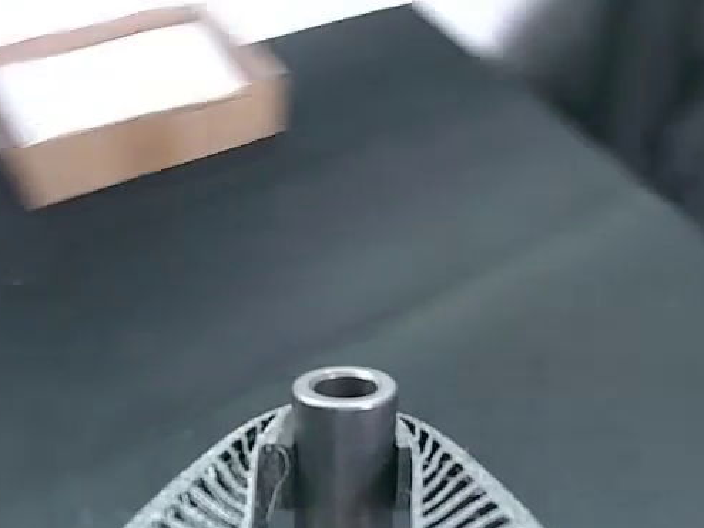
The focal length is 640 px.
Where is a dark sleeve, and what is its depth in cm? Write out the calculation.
Pixel: (342, 487)
Edge pixels: (291, 474), (395, 476)
Size in pixels = sqrt((395 - 291)^2 + (476 - 474)^2) = 104 px
Actual size ≈ 2.0 cm
Depth = focal length * actual size / size in pixels = 640 * 2.0 / 104 = 12.3 cm
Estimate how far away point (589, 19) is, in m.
0.69
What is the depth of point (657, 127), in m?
0.74
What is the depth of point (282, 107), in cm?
53.7
